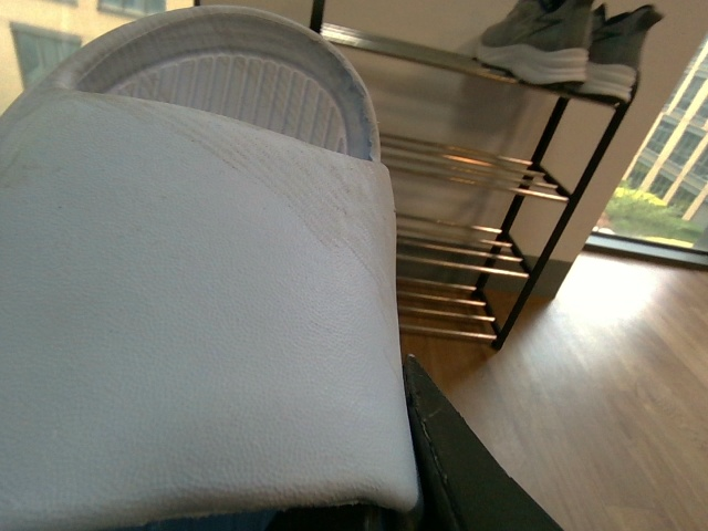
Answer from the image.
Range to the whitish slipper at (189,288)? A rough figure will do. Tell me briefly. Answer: From where the picture was taken, the whitish slipper at (189,288) is about 0.06 metres away.
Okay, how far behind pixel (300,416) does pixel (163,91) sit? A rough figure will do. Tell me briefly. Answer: Depth-wise, pixel (163,91) exceeds pixel (300,416) by 0.04 metres.
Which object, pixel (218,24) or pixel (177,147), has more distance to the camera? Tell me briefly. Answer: Depth comparison of pixel (218,24) and pixel (177,147): the farther is pixel (218,24).
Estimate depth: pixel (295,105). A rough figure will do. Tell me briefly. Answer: Seen from the camera, pixel (295,105) lies at a depth of 0.11 metres.
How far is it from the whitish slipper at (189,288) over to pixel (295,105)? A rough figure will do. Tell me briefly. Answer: Measured in 3D, the distance from the whitish slipper at (189,288) to pixel (295,105) is 0.06 metres.
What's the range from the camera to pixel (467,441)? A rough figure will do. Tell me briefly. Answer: From the lens, pixel (467,441) is about 0.07 metres away.
